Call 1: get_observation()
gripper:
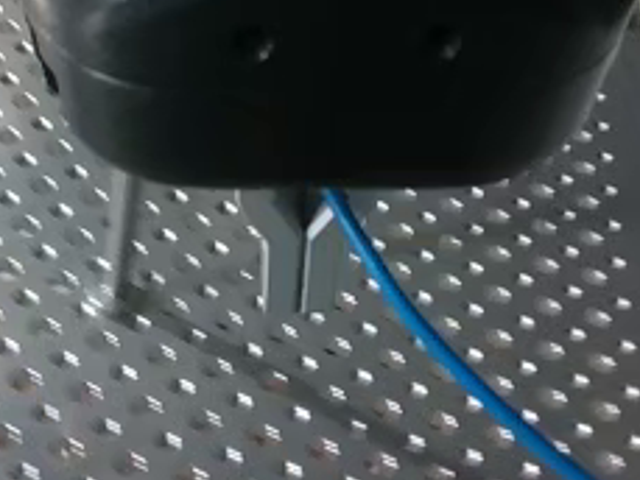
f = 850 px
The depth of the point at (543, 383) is 12.4 in.
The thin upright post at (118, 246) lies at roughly 10.4 in from the camera.
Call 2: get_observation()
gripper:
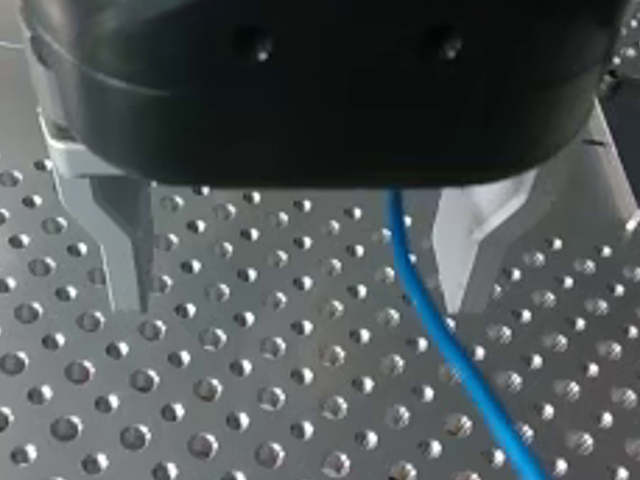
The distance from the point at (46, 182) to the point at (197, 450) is 4.7 in.
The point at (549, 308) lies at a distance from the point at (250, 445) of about 5.1 in.
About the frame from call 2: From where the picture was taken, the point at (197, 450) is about 9.9 in away.
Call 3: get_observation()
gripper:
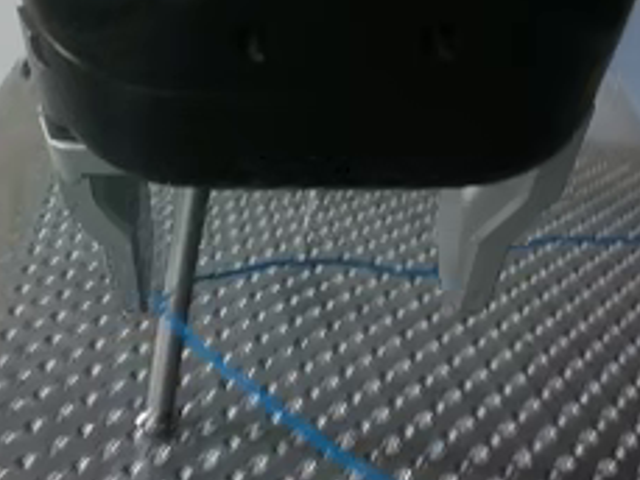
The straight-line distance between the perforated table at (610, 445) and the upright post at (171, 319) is 8.7 in.
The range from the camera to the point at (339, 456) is 14.0 in.
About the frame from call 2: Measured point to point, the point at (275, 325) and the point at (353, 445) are 1.9 in apart.
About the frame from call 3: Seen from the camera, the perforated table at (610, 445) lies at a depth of 16.1 in.
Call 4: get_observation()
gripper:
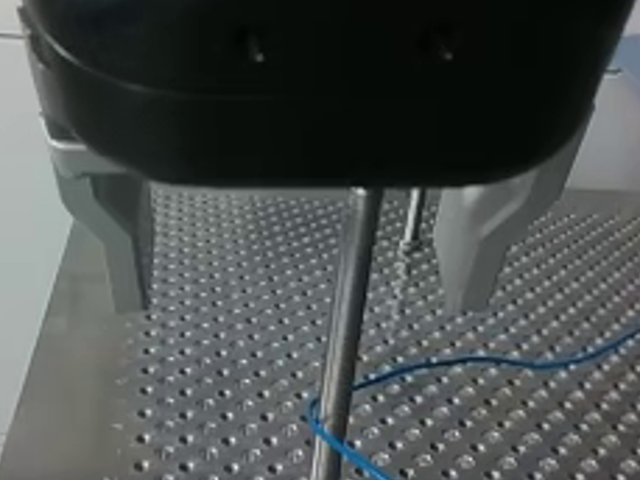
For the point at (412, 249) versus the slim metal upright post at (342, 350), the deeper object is the point at (412, 249).
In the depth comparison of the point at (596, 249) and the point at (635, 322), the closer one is the point at (635, 322).
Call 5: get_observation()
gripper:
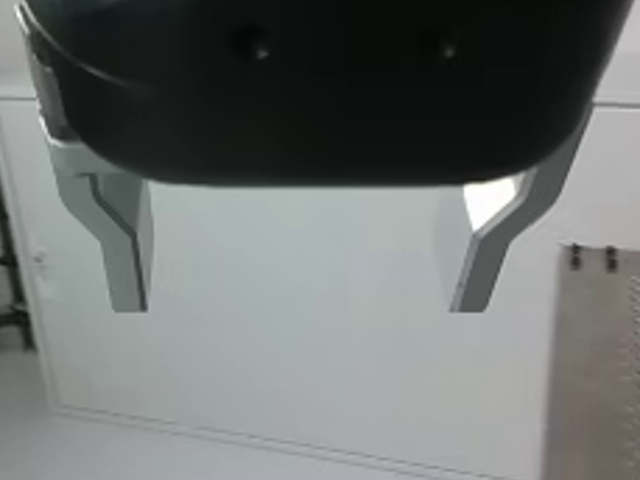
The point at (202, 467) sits 62.6 in from the camera.
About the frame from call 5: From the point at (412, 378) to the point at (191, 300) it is 16.6 in.
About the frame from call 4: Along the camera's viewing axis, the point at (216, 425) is 16.0 in out.
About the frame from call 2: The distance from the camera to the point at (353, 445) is 10.2 in.
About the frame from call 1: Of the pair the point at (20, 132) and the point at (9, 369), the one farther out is the point at (20, 132).
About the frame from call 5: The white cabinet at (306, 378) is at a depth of 61.6 in.
